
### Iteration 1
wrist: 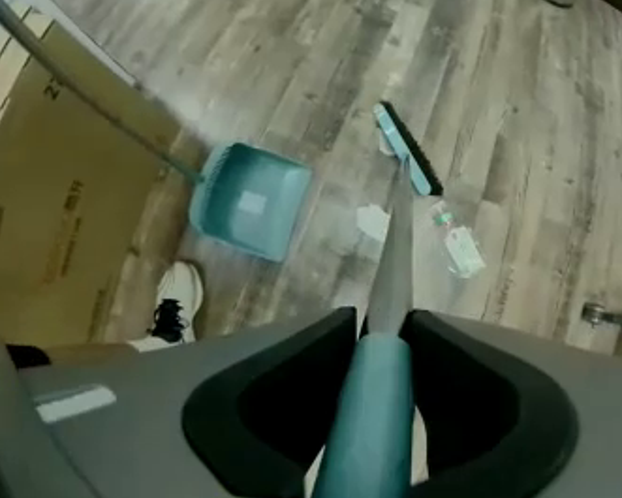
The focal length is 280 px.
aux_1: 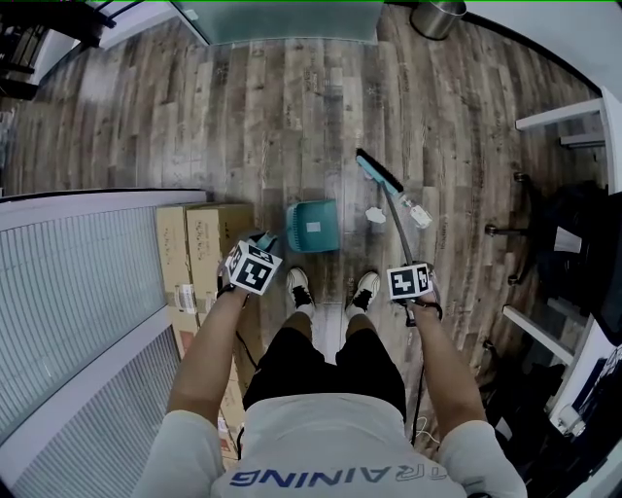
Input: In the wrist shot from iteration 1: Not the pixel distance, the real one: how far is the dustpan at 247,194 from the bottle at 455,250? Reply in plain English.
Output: Best guess: 0.519 metres.

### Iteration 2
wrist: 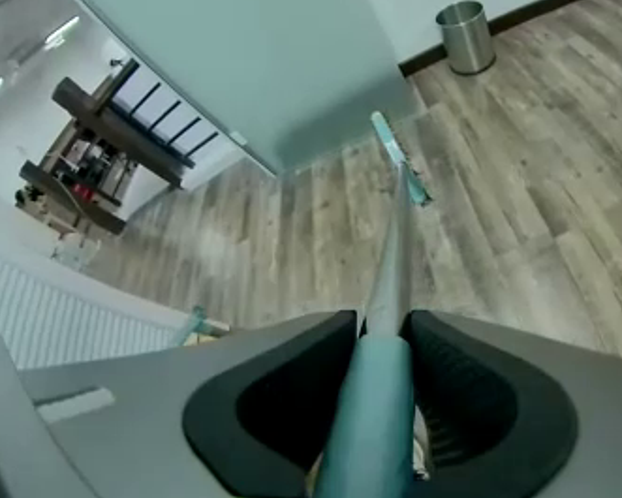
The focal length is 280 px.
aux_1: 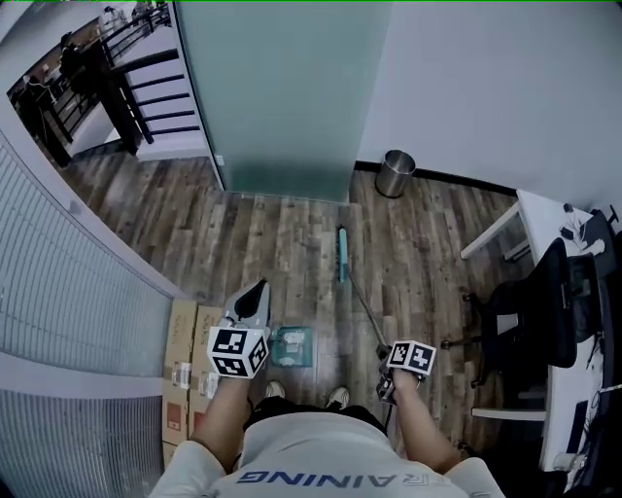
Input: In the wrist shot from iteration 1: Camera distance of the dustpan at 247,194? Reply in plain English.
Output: About 0.697 metres.
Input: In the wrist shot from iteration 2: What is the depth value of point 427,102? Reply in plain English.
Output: Roughly 1.144 metres from the viewpoint.
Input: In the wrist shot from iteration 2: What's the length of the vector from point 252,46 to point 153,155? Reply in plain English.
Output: 1.559 metres
